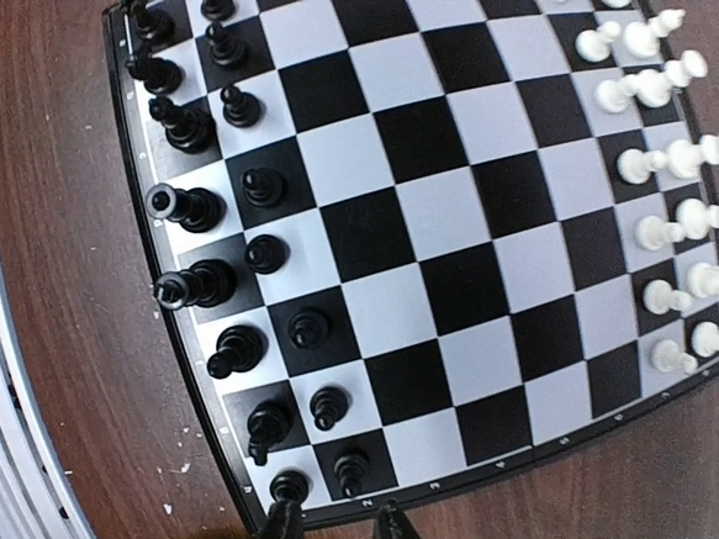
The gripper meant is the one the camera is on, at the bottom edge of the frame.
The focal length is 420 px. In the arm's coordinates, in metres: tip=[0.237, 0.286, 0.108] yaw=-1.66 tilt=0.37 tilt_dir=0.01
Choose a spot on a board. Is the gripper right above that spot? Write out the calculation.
Board: at (417, 216)
Going straight down, the gripper lands at: (344, 419)
Gap right in the image ~ 0.031 m
Gap up in the image ~ 0.080 m
Image right, in the arm's axes = (cos(yaw), sin(yaw)) = (cos(-1.66), sin(-1.66)) = (-0.089, -0.996)
Image up, in the arm's axes = (-sin(yaw), cos(yaw)) = (0.996, -0.089)
Move = gap right * image right + gap up * image up = 0.031 * (-0.089, -0.996) + 0.080 * (0.996, -0.089) = (0.077, -0.038) m
Target = tip + move = (0.237, 0.286) + (0.077, -0.038) = (0.314, 0.248) m
Length of the move = sqrt(0.077**2 + (-0.038)**2) = 0.086 m
Lined up (within 0.02 m)? 0.086 >= 0.02, so no
